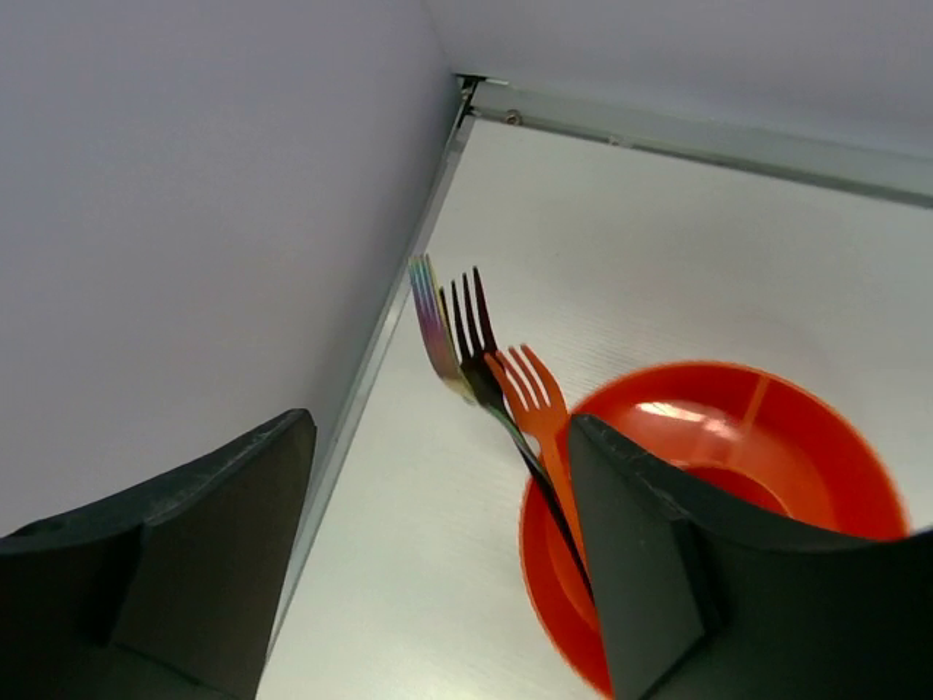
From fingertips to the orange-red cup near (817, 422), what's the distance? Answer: About 17.9 centimeters
